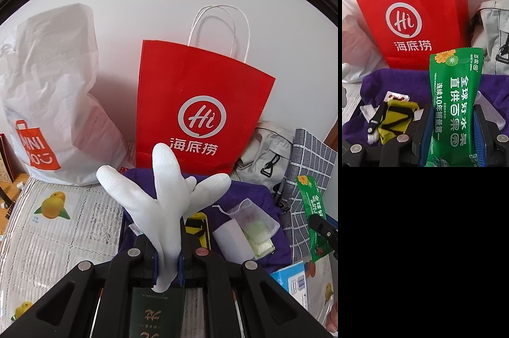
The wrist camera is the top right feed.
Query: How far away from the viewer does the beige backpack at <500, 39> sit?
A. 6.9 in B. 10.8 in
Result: B. 10.8 in
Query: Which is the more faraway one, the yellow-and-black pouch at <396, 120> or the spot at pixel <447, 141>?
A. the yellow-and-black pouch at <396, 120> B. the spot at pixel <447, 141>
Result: A. the yellow-and-black pouch at <396, 120>
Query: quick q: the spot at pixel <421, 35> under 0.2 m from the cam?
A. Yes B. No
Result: B. No
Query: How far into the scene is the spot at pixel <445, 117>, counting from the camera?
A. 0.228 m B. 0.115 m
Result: B. 0.115 m
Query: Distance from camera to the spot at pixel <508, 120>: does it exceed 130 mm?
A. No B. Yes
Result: B. Yes
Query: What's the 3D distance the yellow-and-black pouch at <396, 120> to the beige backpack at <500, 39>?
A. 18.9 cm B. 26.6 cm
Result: B. 26.6 cm
